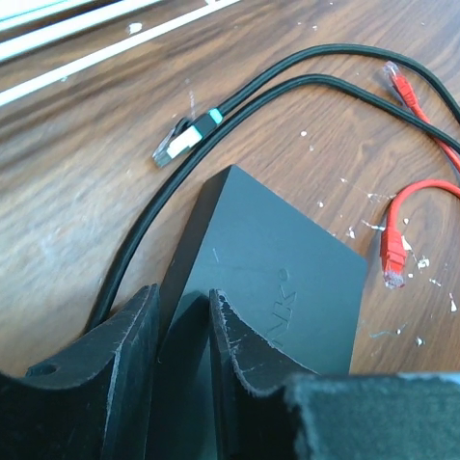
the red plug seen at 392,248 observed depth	24 cm
